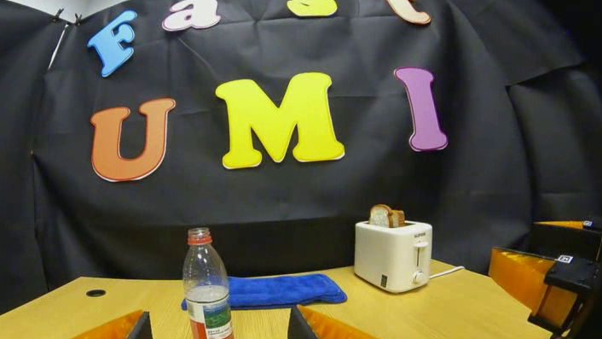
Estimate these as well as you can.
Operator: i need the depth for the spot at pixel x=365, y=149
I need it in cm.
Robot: About 75.1 centimetres from the camera.
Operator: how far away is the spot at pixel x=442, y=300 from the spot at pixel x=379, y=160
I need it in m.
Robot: They're about 0.448 metres apart.
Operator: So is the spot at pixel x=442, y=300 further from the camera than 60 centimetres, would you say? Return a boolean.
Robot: False
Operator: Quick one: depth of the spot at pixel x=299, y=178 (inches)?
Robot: The spot at pixel x=299, y=178 sits about 27.9 inches away.
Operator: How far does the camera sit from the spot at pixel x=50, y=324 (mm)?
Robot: The depth is 253 millimetres.
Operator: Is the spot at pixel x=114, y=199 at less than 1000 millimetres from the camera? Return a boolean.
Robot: True
